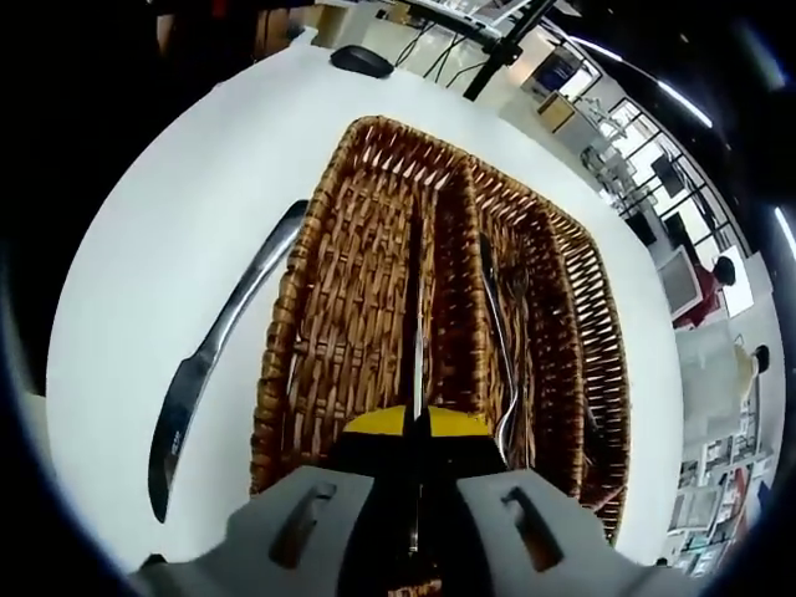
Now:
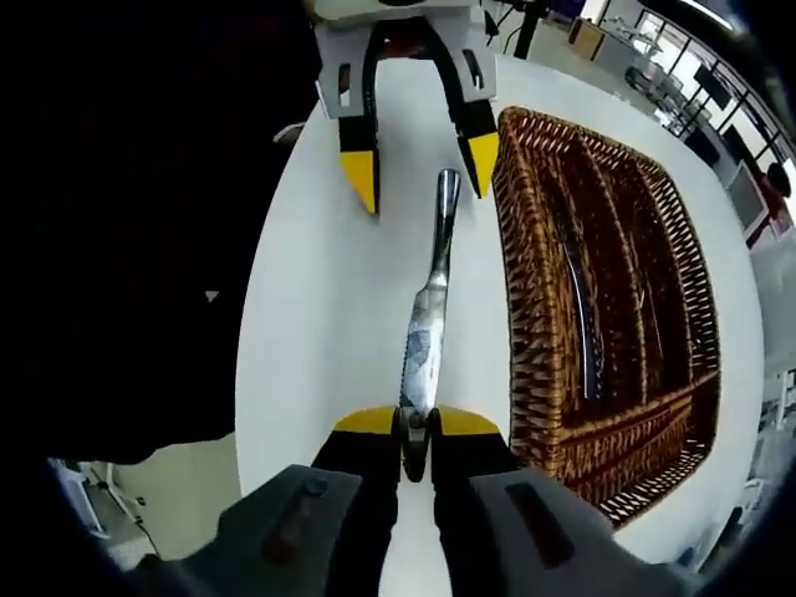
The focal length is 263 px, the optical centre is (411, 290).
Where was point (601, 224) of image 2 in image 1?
[456, 292]
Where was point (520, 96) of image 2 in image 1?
[430, 125]
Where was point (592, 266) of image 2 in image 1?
[431, 351]
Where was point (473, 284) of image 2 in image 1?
[233, 343]
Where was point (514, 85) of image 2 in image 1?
[430, 113]
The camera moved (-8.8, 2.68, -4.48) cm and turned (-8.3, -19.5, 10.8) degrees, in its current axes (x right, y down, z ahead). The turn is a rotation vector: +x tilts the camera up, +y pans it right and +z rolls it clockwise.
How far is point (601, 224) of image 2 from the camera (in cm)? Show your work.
Match in image 1: (456, 292)
Lens distortion: too large to triangulate
Estimated depth ≈ 17.1 cm
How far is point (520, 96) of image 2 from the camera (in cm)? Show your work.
Match in image 1: (430, 125)
Lens distortion: too large to triangulate
Estimated depth ≈ 27.2 cm
